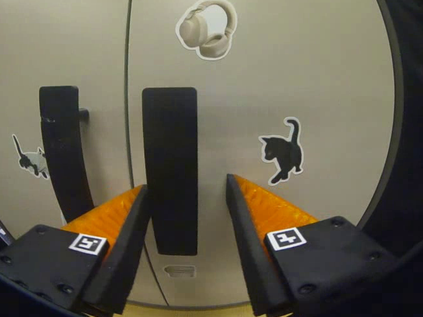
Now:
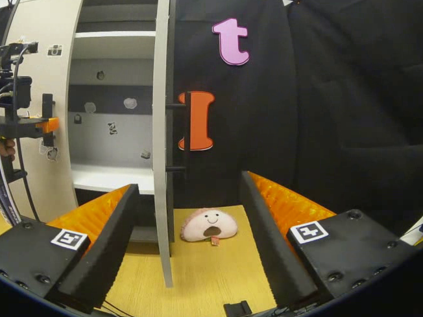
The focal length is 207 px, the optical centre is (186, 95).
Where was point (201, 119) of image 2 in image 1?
hidden
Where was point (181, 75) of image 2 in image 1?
hidden
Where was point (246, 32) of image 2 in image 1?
hidden
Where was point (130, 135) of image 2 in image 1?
hidden
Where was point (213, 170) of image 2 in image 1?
hidden
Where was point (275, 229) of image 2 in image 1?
on the gripper
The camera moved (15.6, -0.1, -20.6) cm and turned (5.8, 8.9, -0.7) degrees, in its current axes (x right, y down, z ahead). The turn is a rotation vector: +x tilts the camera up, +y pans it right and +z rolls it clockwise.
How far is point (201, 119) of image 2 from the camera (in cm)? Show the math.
Same point in image 1: hidden, so can't triangulate
Depth by eye ≈ 67.7 cm
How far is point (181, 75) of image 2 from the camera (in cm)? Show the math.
Same point in image 1: hidden, so can't triangulate
Depth by eye ≈ 69.3 cm
